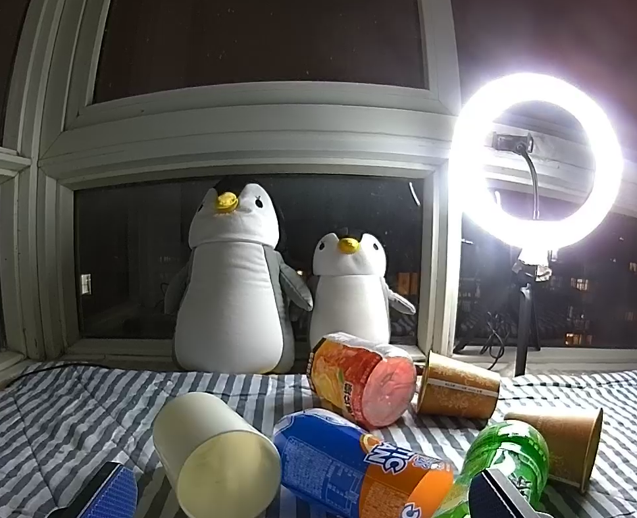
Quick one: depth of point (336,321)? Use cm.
56.9
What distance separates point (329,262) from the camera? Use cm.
58.4
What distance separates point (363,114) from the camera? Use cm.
61.5
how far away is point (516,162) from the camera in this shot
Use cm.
60.0
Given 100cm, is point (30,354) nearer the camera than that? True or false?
True
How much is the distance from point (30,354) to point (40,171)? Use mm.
343
